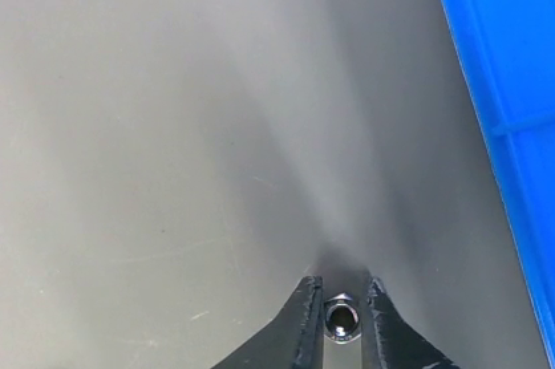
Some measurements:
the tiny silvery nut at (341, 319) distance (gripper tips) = 0.4 in
